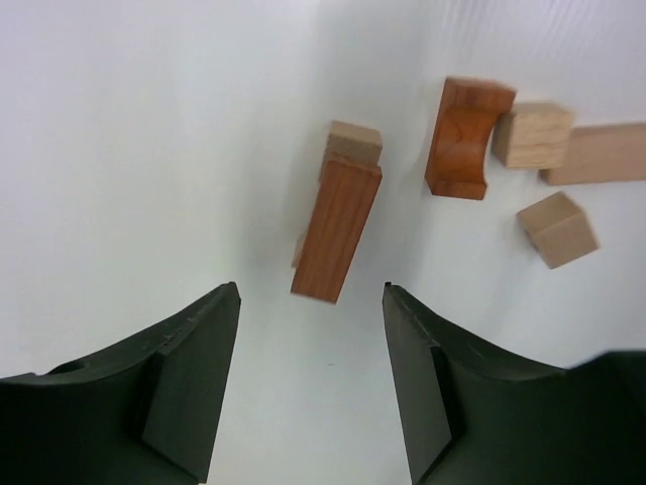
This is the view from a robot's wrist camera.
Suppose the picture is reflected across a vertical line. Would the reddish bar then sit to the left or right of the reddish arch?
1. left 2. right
2

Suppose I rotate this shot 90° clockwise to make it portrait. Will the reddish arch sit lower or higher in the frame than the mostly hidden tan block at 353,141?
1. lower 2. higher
1

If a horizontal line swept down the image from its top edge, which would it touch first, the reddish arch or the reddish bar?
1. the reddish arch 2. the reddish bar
1

